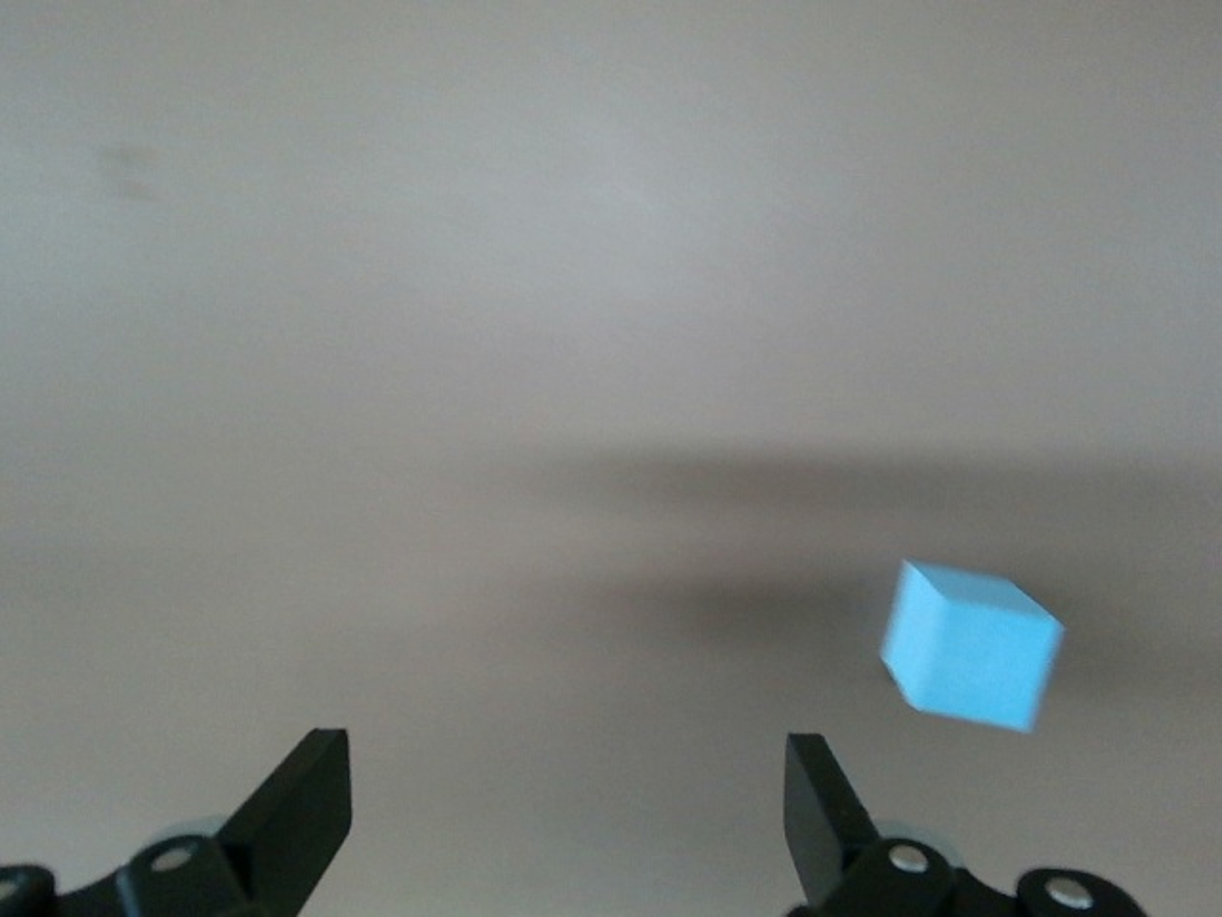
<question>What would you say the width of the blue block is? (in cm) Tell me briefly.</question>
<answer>Roughly 8.7 centimeters.</answer>
